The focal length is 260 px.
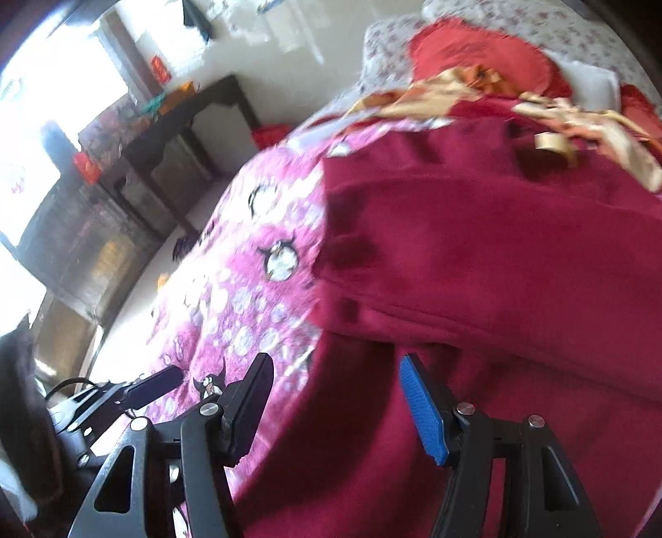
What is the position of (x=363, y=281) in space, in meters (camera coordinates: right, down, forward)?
(0.019, -0.008, 0.157)

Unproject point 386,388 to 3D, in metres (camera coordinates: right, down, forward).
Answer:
(0.033, 0.058, 0.146)

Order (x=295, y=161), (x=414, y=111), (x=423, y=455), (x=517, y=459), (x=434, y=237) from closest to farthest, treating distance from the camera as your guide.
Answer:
(x=517, y=459)
(x=423, y=455)
(x=434, y=237)
(x=414, y=111)
(x=295, y=161)

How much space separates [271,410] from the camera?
172 millimetres

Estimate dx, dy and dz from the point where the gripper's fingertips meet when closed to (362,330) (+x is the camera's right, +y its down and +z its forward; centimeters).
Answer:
(1.7, -1.4, 2.5)

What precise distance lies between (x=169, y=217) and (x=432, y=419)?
2235 mm

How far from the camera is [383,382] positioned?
0.15m

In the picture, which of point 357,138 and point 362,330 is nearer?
point 362,330

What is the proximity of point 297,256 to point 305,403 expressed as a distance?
5.14 inches

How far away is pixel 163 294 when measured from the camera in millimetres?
300

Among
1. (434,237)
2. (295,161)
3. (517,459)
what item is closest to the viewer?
(517,459)

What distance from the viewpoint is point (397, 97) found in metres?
0.34

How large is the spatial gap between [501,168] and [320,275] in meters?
0.16

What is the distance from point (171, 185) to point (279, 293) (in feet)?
7.14

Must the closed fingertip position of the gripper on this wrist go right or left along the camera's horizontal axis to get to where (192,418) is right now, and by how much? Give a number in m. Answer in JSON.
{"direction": "left", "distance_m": 0.046}

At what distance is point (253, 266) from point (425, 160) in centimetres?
17.8

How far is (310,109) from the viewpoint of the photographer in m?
1.15

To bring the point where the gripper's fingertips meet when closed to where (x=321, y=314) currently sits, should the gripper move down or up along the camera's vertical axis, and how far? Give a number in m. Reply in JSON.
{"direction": "up", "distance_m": 0.023}

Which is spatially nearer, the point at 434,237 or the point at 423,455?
the point at 423,455

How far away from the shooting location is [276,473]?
0.431ft

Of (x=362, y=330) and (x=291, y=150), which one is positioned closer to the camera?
(x=362, y=330)

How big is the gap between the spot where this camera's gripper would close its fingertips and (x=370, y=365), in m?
0.03

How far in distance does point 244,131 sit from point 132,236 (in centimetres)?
119.3

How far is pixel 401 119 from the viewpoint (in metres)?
0.23

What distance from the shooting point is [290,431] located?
0.14 m

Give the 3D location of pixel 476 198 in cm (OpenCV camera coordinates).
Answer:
(9.2, -6.1, 13.7)

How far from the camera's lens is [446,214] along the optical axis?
5.75 inches
